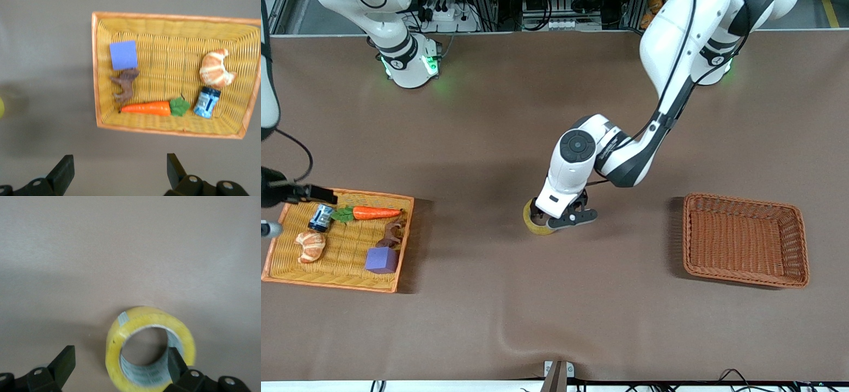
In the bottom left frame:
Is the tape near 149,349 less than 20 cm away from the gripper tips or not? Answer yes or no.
yes
